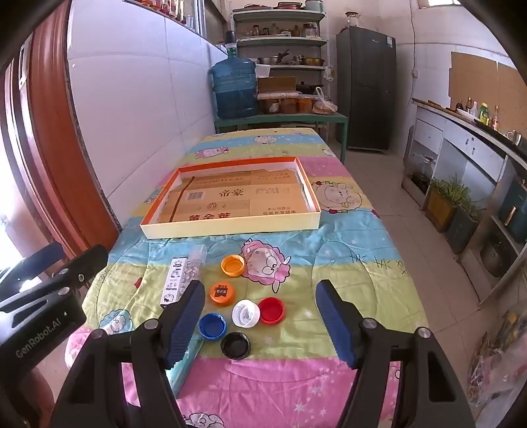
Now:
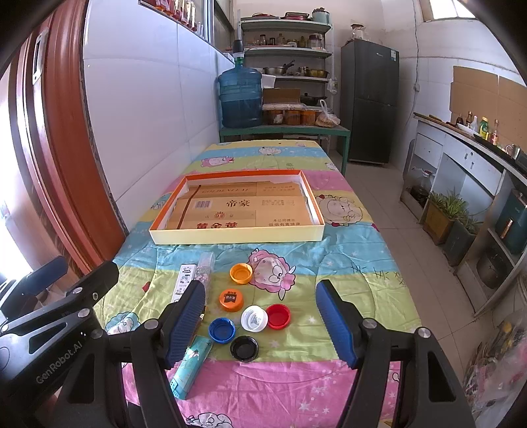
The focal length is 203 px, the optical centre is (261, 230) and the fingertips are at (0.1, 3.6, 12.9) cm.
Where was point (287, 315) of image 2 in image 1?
[281, 309]
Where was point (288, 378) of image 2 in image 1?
[283, 377]
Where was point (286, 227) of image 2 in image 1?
[281, 215]
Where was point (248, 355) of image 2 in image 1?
[239, 352]
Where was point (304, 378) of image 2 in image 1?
[299, 377]
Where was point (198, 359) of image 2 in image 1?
[188, 356]
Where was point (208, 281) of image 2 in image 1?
[199, 275]
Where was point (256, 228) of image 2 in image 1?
[250, 218]
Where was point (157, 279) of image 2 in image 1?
[148, 275]
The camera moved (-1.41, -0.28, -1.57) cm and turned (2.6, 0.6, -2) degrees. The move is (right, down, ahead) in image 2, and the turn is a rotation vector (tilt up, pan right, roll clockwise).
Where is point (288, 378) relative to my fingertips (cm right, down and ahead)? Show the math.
In image 1: (283, 377)
Lens distortion: too large to triangulate
Depth ≈ 17.0 cm
Right of the camera ≈ 2.9 cm
Down from the camera ≈ 15.6 cm
From the fingertips = (right, down, depth) − fingertips = (2.9, 15.6, 17.0) − (0.1, 3.6, 12.9) = (2.8, 12.0, 4.1) cm
Between the fingers? no
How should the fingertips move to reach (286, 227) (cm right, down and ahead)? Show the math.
In image 1: (281, 215)
Lens distortion: small
Without the rotation = (281, 215) rotated by (-2.6, -0.6, 2) degrees = (279, 225)
Disparity in x = 279 − 286 = -7 px, too small to triangulate
Depth ≈ 31.4 cm
Right of the camera = (x − centre x) × depth / focal length = (286 − 261) × 31.4 / 203 = 3.9 cm
Down from the camera = (y − centre y) × depth / focal length = (227 − 230) × 31.4 / 203 = -0.5 cm
From the fingertips = (right, down, depth) − fingertips = (3.9, -0.5, 31.4) − (0.1, 3.6, 12.9) = (3.8, -4.1, 18.5) cm
Between the fingers? no
